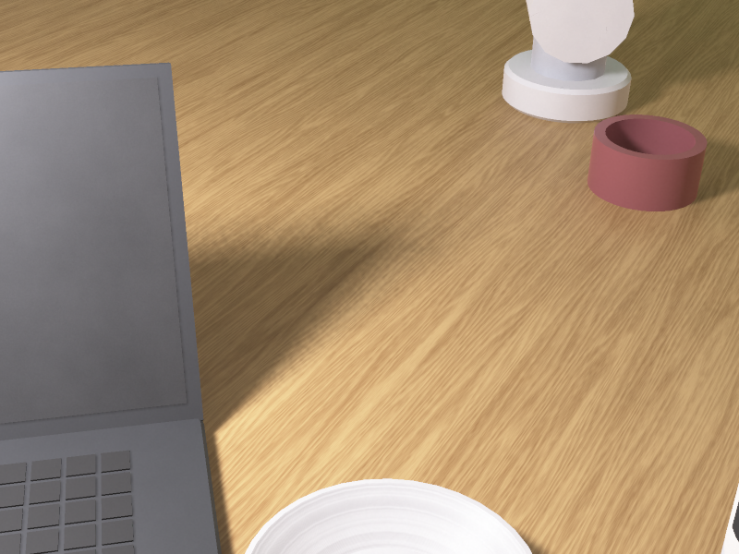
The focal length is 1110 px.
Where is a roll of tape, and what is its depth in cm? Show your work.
Position in the image: (645, 172)
Opposite edges: (591, 155), (701, 170)
Apparent span = √((701 − 591)² + (170 − 155)²) = 111 px
Physical span ≈ 9.2 cm
Distance = focal length × physical span ÷ apparent span = 1110 × 9.2 ÷ 111 = 92.0 cm
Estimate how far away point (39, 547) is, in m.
0.567
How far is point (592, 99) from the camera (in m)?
1.075
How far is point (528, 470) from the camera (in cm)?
64.7
